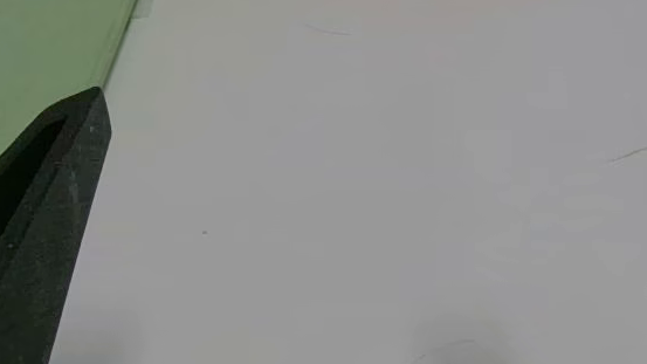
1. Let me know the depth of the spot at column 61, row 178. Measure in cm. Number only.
9.9
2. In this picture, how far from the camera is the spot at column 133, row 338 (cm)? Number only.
22.0
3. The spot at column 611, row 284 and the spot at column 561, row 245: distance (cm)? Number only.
2.0
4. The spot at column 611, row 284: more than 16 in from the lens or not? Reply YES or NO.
NO
